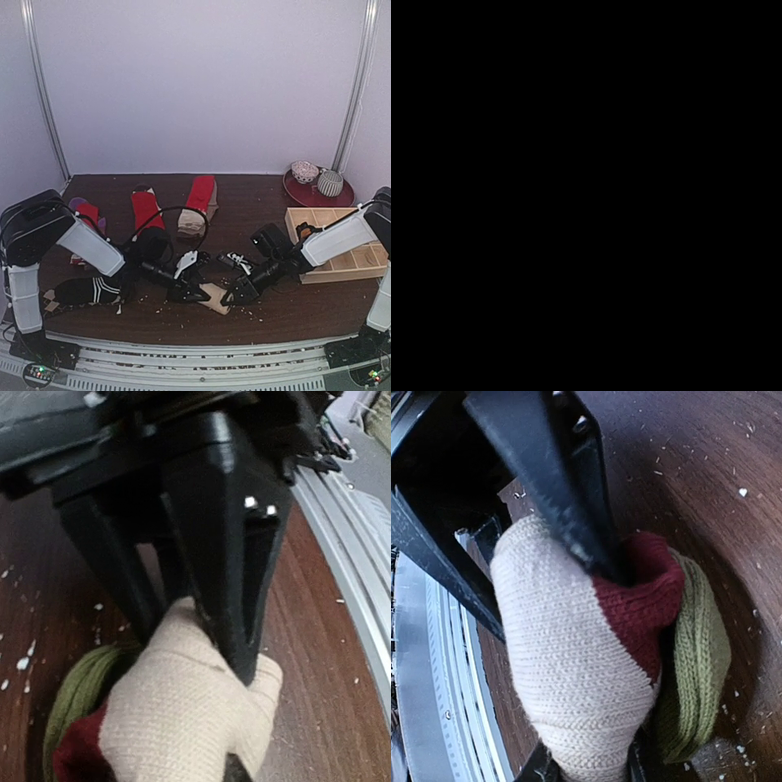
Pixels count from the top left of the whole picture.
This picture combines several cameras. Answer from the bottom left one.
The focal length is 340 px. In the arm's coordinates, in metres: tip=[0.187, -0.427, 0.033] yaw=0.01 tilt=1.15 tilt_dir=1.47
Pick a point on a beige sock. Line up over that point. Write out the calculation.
Beige sock: pixel (171, 737)
Spot straight below the gripper: (173, 769)
Error right in the image ≈ -0.007 m
Error up in the image ≈ 0.002 m
Image right, in the arm's axes = (cos(yaw), sin(yaw)) = (cos(0.01), sin(0.01)) = (1.000, 0.010)
Image up, in the arm's axes = (-sin(yaw), cos(yaw)) = (-0.010, 1.000)
Move = error right * image right + error up * image up = -0.007 * (1.000, 0.010) + 0.002 * (-0.010, 1.000) = (-0.007, 0.002) m
Goal = tip + move = (0.187, -0.427) + (-0.007, 0.002) = (0.180, -0.425) m
Distance to move = sqrt((-0.007)^2 + 0.002^2) = 0.007 m
Lined up to begin with (within 0.02 m)? 0.007 < 0.02, so yes
